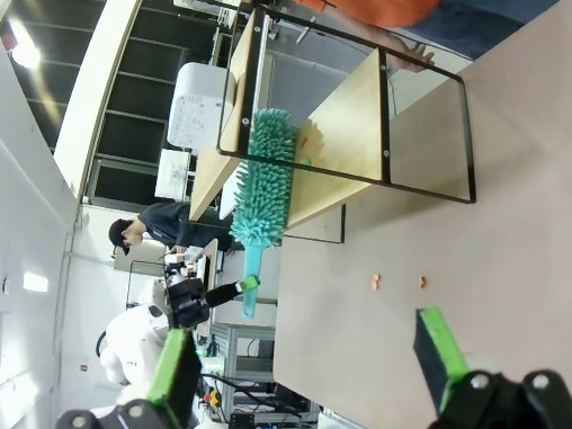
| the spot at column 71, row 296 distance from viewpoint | 4.9 metres. |
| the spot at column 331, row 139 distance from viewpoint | 0.6 metres. |
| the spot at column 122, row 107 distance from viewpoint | 5.5 metres. |
